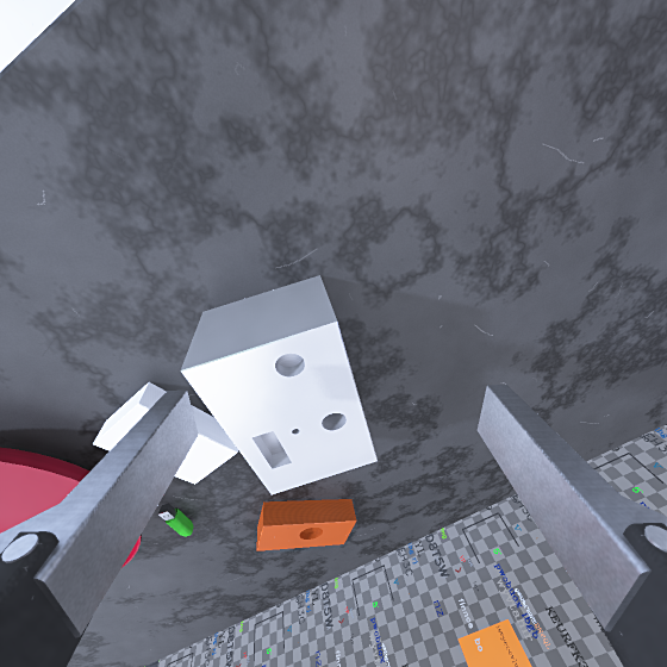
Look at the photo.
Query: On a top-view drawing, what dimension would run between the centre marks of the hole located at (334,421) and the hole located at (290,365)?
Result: about 0.05 m
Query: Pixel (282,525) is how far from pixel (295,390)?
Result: about 0.19 m
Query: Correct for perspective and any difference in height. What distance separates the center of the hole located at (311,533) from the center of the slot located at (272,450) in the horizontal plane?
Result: about 0.17 m
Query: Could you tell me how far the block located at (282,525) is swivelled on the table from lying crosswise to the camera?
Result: about 15 deg
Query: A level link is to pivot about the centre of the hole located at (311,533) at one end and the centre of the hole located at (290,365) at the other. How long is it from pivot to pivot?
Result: about 0.23 m
